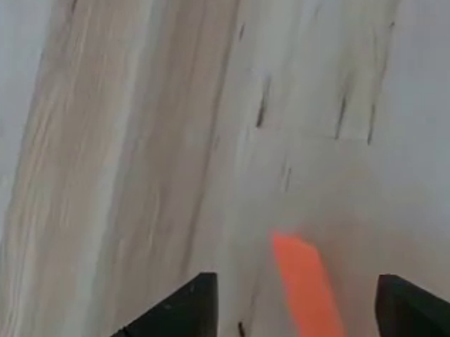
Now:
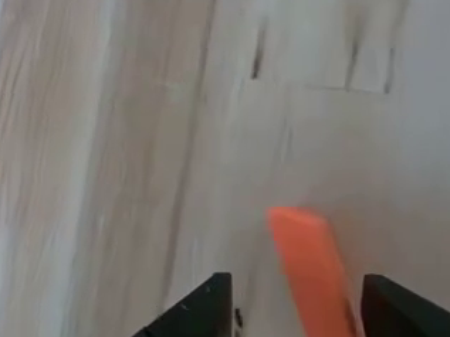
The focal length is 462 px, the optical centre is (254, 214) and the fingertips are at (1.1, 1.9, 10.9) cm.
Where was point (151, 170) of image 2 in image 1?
[168, 200]
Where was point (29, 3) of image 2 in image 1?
[65, 56]
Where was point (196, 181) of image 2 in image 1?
[208, 211]
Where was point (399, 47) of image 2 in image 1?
[379, 104]
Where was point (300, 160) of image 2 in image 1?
[296, 194]
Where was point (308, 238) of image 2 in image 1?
[301, 260]
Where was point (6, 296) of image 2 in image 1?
[31, 310]
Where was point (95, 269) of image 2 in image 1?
[115, 286]
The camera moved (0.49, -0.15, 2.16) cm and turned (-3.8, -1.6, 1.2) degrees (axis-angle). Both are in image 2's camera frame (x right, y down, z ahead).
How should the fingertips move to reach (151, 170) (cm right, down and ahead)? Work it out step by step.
In image 1: (168, 200)
Lens distortion: small
Without the rotation = (168, 200) rotated by (3.8, 1.6, -1.2) degrees = (180, 171)
Disparity in x = 180 - 151 = 29 px
Pixels from centre = 180 - 254 = -74 px
Depth = (focal length * move right - pixels from centre * move ahead) / disparity = (462 * 0.49 - (-74) * 2.16) / 29 = (226.38 - (-159.84)) / 29 = 386.22 / 29 = 13.3 cm
Right of the camera = (x - centre x) * depth / focal length = (151 - 254) * 13.3 / 462 = -3.0 cm
Down from the camera = (y - centre y) * depth / focal length = (170 - 214) * 13.3 / 462 = -1.3 cm
From the fingertips = (right, down, depth) - fingertips = (-3.0, -1.3, 13.3) - (1.1, 1.9, 10.9) = (-4.1, -3.2, 2.4) cm
Would the fingertips close on that exact spot? no
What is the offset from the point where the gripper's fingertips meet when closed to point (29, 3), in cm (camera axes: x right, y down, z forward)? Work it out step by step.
In image 1: (65, 56)
Lens distortion: small
Without the rotation = (65, 56) rotated by (3.8, 1.6, -1.2) degrees = (72, 27)
Disparity in x = 72 - 29 = 43 px
Pixels from centre = 72 - 254 = -182 px
Depth = (focal length * move right - pixels from centre * move ahead) / disparity = (462 * 0.49 - (-182) * 2.16) / 43 = (226.38 - (-393.12)) / 43 = 619.5 / 43 = 14.4 cm
Right of the camera: about -7.1 cm
Down from the camera: about -6.7 cm
From the fingertips = (right, down, depth) - fingertips = (-7.1, -6.7, 14.4) - (1.1, 1.9, 10.9) = (-8.2, -8.6, 3.5) cm
Would the fingertips close on that exact spot? no
